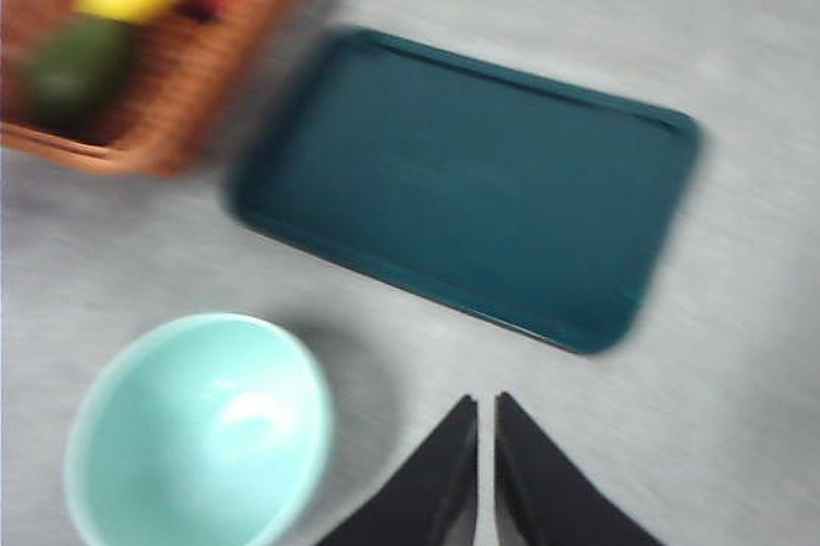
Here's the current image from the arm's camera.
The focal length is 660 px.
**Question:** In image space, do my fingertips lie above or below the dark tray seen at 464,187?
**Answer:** The fingertips appear below the dark tray seen at 464,187 in the picture.

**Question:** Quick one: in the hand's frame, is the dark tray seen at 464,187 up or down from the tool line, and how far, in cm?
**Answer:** Shift 3.6 cm down.

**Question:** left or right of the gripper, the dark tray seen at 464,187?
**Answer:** My answer: left.

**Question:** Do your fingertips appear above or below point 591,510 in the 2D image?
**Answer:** In the 2D image, the fingertips are above point 591,510.

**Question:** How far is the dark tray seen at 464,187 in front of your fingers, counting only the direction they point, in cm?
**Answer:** I'd say 29.2 cm.

